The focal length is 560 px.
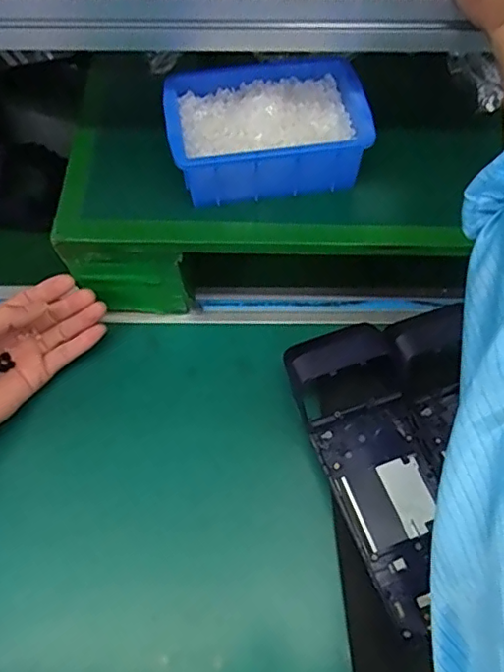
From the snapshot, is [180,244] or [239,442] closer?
[180,244]

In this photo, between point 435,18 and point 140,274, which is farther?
point 140,274

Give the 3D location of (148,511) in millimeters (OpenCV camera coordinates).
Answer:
(-87, 148, 474)

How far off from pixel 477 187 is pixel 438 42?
0.546 ft

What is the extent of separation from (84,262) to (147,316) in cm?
8.5

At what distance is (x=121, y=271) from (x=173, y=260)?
47mm

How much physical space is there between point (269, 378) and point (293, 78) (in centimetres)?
24.4

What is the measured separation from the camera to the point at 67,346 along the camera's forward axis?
0.474 m

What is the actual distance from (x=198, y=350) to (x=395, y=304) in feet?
0.604

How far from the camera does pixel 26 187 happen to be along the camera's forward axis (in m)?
0.539

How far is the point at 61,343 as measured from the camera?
47.7 cm

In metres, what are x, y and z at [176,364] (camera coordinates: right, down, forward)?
(-0.066, 0.025, 0.493)

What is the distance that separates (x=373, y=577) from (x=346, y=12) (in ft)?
1.295

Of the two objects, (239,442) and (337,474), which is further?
(239,442)

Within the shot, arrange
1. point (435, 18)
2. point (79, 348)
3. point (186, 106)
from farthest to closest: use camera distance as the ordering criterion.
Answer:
point (79, 348), point (186, 106), point (435, 18)

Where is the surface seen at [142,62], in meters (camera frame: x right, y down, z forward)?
(-0.094, -0.237, 0.493)

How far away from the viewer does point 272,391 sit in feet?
1.623

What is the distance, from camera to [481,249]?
0.307m

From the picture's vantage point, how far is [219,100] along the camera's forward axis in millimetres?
436

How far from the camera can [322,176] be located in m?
0.424

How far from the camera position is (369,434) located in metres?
0.439

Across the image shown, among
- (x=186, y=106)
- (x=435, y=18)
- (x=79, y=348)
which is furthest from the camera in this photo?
(x=79, y=348)

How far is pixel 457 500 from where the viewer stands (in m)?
0.251
